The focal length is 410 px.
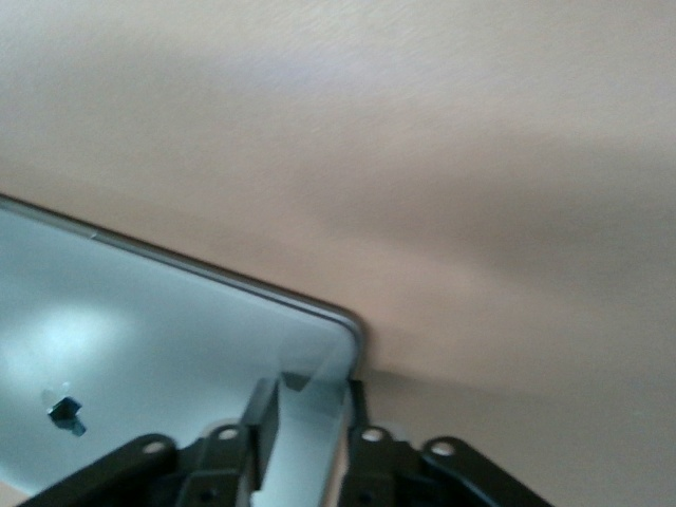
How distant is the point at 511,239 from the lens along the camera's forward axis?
134 mm

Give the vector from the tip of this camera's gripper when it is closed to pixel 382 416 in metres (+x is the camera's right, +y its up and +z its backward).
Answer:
(0.029, -0.009, -0.009)

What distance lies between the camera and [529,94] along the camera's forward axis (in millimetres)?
119

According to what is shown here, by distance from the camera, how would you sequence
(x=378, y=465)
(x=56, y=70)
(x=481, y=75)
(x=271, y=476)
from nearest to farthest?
(x=378, y=465) → (x=481, y=75) → (x=56, y=70) → (x=271, y=476)

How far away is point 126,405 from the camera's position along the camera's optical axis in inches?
8.22

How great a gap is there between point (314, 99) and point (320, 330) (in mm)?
84

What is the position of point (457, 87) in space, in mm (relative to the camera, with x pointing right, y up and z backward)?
(36, 51, -124)

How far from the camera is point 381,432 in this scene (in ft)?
0.381

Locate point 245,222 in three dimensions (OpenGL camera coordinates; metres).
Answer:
(-0.038, 0.013, -0.161)

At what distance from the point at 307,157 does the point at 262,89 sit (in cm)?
2.8

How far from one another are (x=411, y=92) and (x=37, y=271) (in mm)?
193

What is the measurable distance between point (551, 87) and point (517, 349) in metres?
0.087

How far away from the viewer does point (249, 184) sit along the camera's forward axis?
156mm

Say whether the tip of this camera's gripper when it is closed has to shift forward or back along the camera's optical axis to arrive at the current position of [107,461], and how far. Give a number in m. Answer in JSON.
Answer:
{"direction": "back", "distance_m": 0.061}

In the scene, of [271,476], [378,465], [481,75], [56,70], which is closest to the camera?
[378,465]

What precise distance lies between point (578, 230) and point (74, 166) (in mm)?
201

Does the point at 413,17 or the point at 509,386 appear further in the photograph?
the point at 509,386

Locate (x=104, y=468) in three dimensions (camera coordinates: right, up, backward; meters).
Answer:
(-0.059, -0.053, -0.100)

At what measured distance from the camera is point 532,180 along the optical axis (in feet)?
0.414

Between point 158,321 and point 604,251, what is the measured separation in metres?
0.176

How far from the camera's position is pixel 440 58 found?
0.123m

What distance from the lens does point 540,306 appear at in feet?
0.453

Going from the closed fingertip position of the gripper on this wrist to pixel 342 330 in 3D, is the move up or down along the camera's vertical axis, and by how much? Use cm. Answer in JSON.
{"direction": "up", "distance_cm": 3.1}

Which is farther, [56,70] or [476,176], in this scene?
[56,70]

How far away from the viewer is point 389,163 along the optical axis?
0.452 ft

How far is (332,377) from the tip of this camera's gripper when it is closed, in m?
0.013
